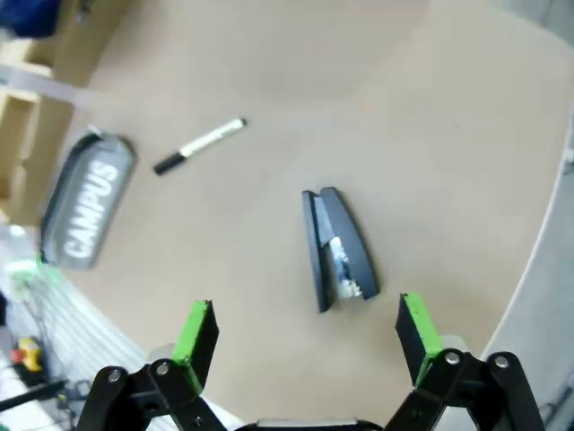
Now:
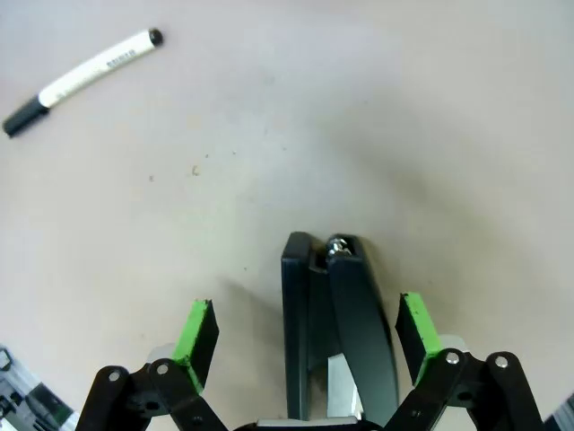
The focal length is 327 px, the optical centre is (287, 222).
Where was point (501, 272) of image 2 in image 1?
[416, 196]
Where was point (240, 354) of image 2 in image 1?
[293, 268]
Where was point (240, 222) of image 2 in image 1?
[288, 195]
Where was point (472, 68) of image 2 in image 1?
[376, 110]
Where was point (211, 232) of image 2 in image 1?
[275, 202]
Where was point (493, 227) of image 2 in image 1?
[403, 174]
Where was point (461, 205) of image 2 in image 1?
[383, 168]
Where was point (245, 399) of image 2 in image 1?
[297, 303]
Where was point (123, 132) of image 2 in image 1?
[231, 165]
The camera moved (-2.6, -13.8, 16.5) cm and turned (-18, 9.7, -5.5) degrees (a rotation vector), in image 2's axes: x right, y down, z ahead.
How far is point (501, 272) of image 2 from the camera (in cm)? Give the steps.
Match in image 1: (416, 196)
Lens distortion: too large to triangulate
Depth by eye ≈ 13.9 cm
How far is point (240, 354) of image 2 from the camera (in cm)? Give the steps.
Match in image 1: (293, 268)
Lens distortion: too large to triangulate
Depth by eye ≈ 17.6 cm
